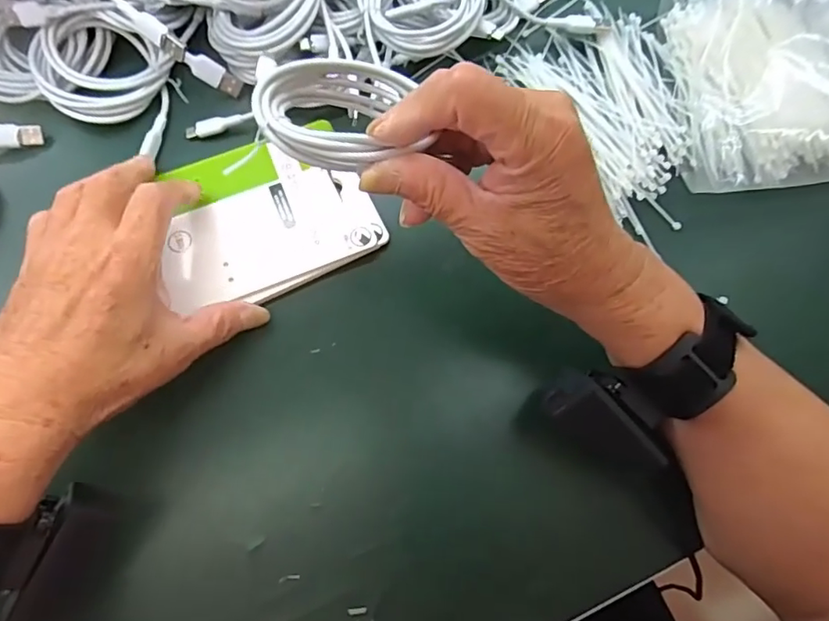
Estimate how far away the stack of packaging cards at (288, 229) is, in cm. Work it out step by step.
Endpoints: (167, 233), (389, 233)
True size ~ 14.4 cm
Apparent size = 389 - 167 = 222 px
Focal length ~ 560 px
Distance from the camera = focal length * true size / apparent size = 560 * 14.4 / 222 = 36.3 cm
